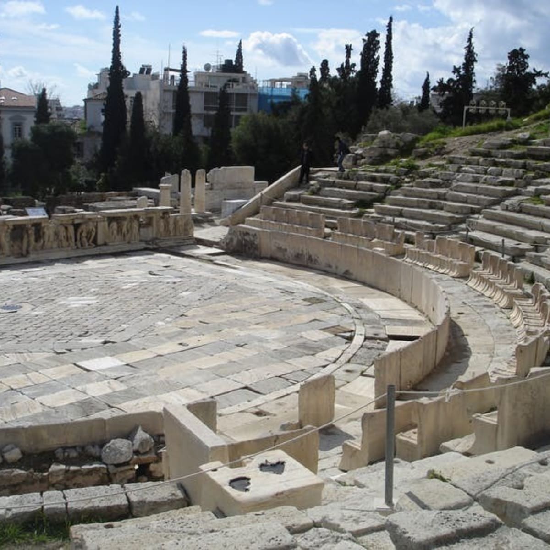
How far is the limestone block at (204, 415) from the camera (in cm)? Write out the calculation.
Edges: (186, 404), (216, 431)
Actual size ≈ 36.7 cm
Size in the image = √((216 - 186)² + (431 - 404)²) = 40 px
Focal length ≈ 770 px
Depth = focal length × actual size / size in the image = 770 × 36.7 / 40 = 706.5 cm
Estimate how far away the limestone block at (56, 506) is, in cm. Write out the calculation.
Edges: (54, 490), (54, 521)
Actual size ≈ 21.7 cm
Size in the image = 521 - 490 = 31 px
Depth = focal length × actual size / size in the image = 770 × 21.7 / 31 = 539.0 cm
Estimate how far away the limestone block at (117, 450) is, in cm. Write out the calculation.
Edges: (101, 452), (133, 452)
Actual size ≈ 30.3 cm
Size in the image = 133 - 101 = 32 px
Depth = focal length × actual size / size in the image = 770 × 30.3 / 32 = 729.1 cm
